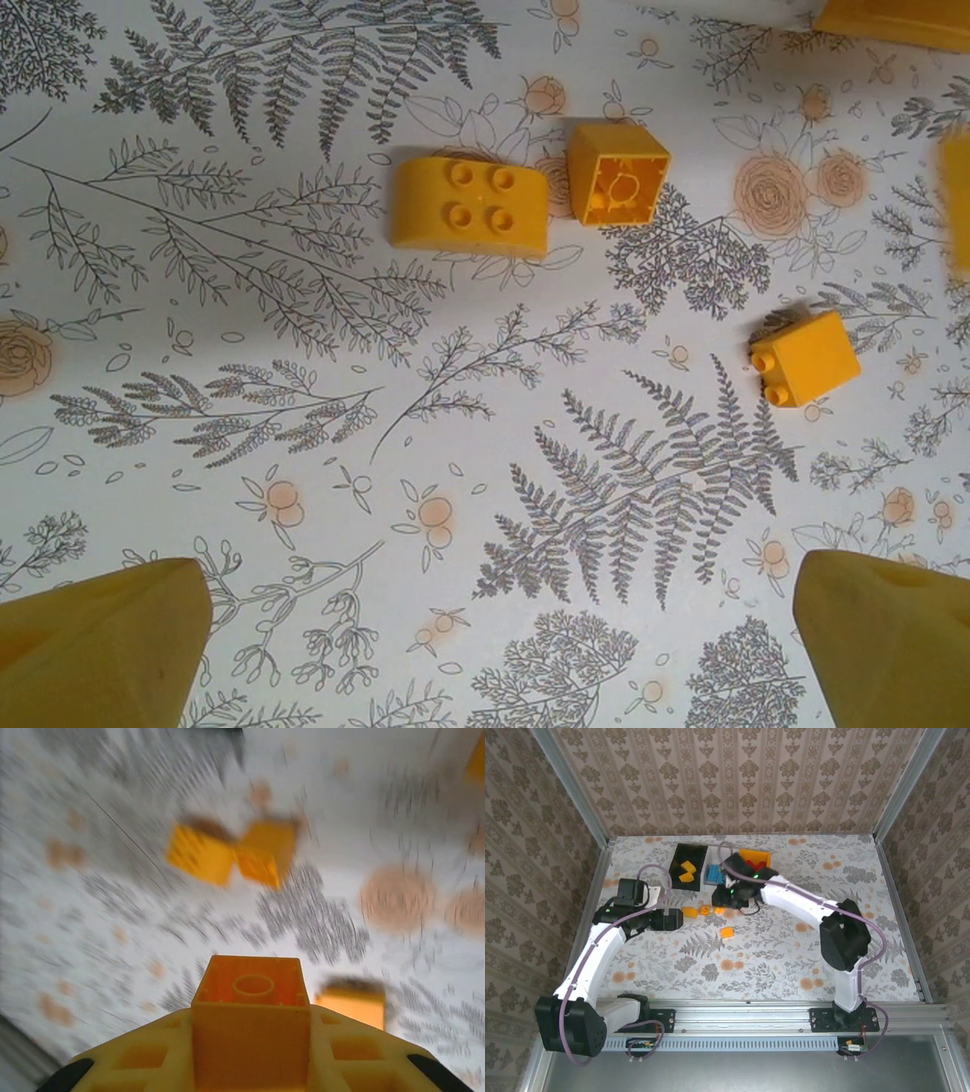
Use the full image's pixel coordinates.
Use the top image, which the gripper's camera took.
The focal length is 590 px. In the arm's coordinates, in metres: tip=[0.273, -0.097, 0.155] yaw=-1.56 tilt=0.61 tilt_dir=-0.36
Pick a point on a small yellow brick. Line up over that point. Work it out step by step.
Small yellow brick: pixel (803, 358)
Spot straight below the gripper: (411, 493)
Offset right in the picture ≈ 0.168 m
Offset up in the picture ≈ 0.052 m
Picture right, in the arm's axes = (cos(yaw), sin(yaw)) = (cos(-1.56), sin(-1.56)) = (0.011, -1.000)
Picture up, in the arm's axes = (-sin(yaw), cos(yaw)) = (1.000, 0.011)
Move = offset right · picture right + offset up · picture up = 0.168 · (0.011, -1.000) + 0.052 · (1.000, 0.011) = (0.054, -0.167) m
New position = tip + move = (0.273, -0.097) + (0.054, -0.167) = (0.327, -0.264) m
Distance to move = √(0.054² + (-0.167)²) = 0.176 m
Lined up to begin with (within 0.02 m)? 0.176 ≥ 0.02, so no
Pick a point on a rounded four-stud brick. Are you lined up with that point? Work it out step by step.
Rounded four-stud brick: pixel (465, 202)
Spot straight below the gripper: (411, 493)
Offset right in the picture ≈ 0.018 m
Offset up in the picture ≈ 0.109 m
Picture right, in the arm's axes = (cos(yaw), sin(yaw)) = (cos(-1.56), sin(-1.56)) = (0.011, -1.000)
Picture up, in the arm's axes = (-sin(yaw), cos(yaw)) = (1.000, 0.011)
Move = offset right · picture right + offset up · picture up = 0.018 · (0.011, -1.000) + 0.109 · (1.000, 0.011) = (0.109, -0.017) m
New position = tip + move = (0.273, -0.097) + (0.109, -0.017) = (0.382, -0.114) m
Distance to move = √(0.109² + (-0.017)²) = 0.110 m
Lined up (within 0.02 m)? 0.110 ≥ 0.02, so no
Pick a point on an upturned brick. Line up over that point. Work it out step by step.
Upturned brick: pixel (617, 170)
Spot straight below the gripper: (411, 493)
Offset right in the picture ≈ 0.078 m
Offset up in the picture ≈ 0.125 m
Picture right, in the arm's axes = (cos(yaw), sin(yaw)) = (cos(-1.56), sin(-1.56)) = (0.011, -1.000)
Picture up, in the arm's axes = (-sin(yaw), cos(yaw)) = (1.000, 0.011)
Move = offset right · picture right + offset up · picture up = 0.078 · (0.011, -1.000) + 0.125 · (1.000, 0.011) = (0.126, -0.077) m
New position = tip + move = (0.273, -0.097) + (0.126, -0.077) = (0.399, -0.174) m
Distance to move = √(0.126² + (-0.077)²) = 0.148 m
Lined up to begin with (within 0.02 m)? 0.148 ≥ 0.02, so no
